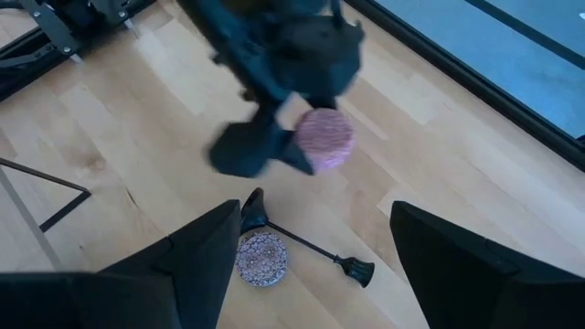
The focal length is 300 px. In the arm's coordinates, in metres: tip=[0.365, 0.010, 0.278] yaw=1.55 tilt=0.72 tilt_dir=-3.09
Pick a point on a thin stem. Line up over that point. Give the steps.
Thin stem: pixel (302, 240)
Spot straight below the gripper: (314, 256)
Gap right in the image ≈ -0.016 m
Gap up in the image ≈ 0.020 m
Image right, in the arm's axes = (cos(yaw), sin(yaw)) = (cos(1.55), sin(1.55)) = (0.021, 1.000)
Image up, in the arm's axes = (-sin(yaw), cos(yaw)) = (-1.000, 0.021)
Move = gap right × image right + gap up × image up = -0.016 × (0.021, 1.000) + 0.020 × (-1.000, 0.021) = (-0.020, -0.016) m
New position = tip + move = (0.365, 0.010) + (-0.020, -0.016) = (0.345, -0.006) m
Distance to move = √((-0.020)² + (-0.016)²) = 0.026 m
Lined up before moving (within 0.02 m)? 0.026 ≥ 0.02, so no
